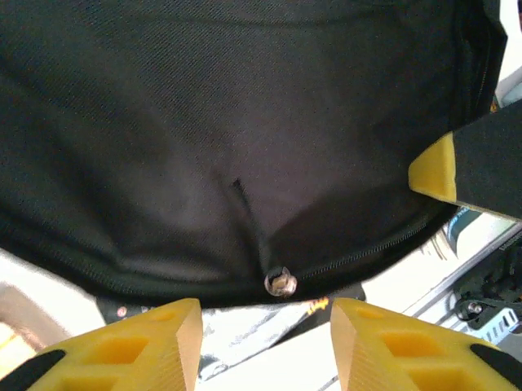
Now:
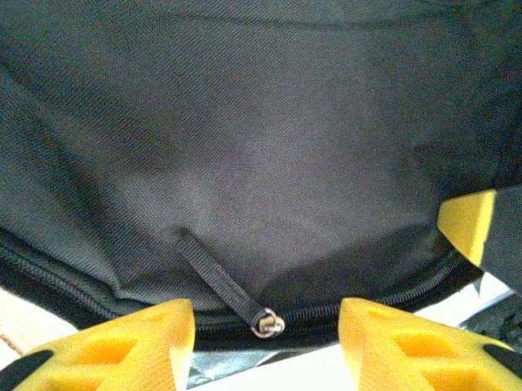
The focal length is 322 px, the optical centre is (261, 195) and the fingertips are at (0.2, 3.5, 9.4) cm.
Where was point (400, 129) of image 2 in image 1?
[359, 108]
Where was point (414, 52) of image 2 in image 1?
[362, 44]
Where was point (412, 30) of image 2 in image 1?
[357, 25]
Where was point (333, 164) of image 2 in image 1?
[306, 142]
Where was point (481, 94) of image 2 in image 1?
[423, 75]
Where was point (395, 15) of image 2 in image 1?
[340, 13]
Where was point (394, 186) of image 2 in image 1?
[362, 157]
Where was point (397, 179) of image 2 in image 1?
[364, 152]
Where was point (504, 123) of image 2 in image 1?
[446, 91]
